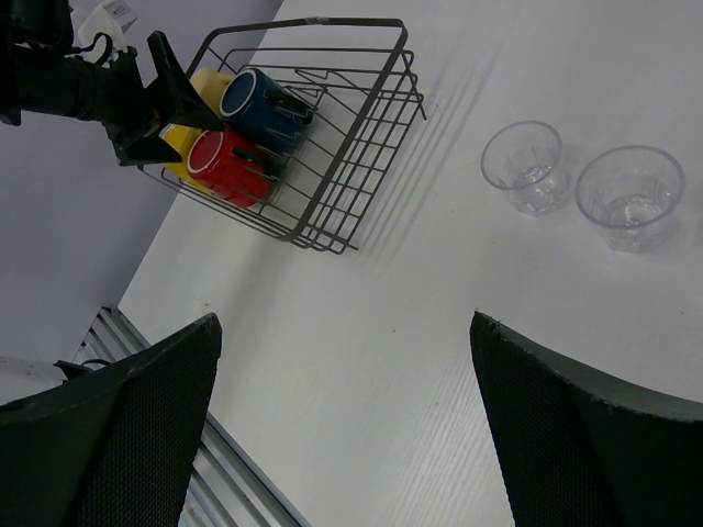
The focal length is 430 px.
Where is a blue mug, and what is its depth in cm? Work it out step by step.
Location: (271, 118)
Endpoints: (227, 85), (298, 136)
Apparent size = sqrt((298 - 227)^2 + (136 - 85)^2) = 87 px
Actual size: about 11.4 cm
Distance from the camera = focal length * actual size / apparent size = 430 * 11.4 / 87 = 56.3 cm
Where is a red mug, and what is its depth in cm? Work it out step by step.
Location: (225, 161)
Endpoints: (194, 142), (268, 190)
Apparent size = sqrt((268 - 194)^2 + (190 - 142)^2) = 88 px
Actual size: about 11.4 cm
Distance from the camera = focal length * actual size / apparent size = 430 * 11.4 / 88 = 55.7 cm
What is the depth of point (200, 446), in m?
0.54
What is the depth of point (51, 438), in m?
0.06
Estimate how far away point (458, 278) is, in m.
0.41
